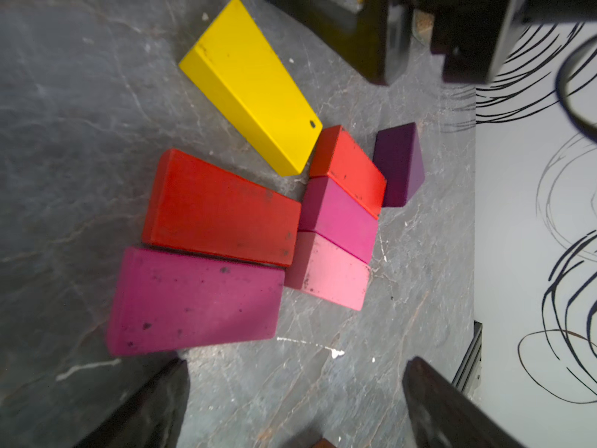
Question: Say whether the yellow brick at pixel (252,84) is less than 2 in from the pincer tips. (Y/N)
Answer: N

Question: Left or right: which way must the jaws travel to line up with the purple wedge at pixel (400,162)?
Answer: right

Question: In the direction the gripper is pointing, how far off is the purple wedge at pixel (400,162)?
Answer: about 11.4 cm

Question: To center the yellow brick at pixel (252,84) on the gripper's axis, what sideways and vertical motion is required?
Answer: left 1.6 cm / up 9.0 cm

